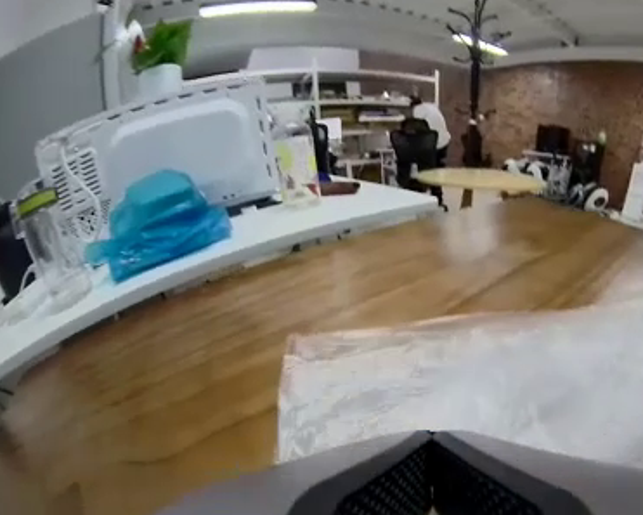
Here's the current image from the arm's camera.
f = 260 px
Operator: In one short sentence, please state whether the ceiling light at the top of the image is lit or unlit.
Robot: The ceiling light is lit.
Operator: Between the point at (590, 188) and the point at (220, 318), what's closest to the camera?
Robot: point at (220, 318)
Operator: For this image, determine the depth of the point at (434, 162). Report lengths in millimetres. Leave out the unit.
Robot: 2228
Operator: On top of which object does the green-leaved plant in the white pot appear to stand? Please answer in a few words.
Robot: On the white microwave-like appliance
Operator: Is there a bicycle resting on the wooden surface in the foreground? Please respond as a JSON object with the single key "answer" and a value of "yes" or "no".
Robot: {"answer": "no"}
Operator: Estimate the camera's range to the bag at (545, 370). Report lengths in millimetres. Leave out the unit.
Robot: 118
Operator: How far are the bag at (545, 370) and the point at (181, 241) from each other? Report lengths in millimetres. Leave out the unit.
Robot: 438
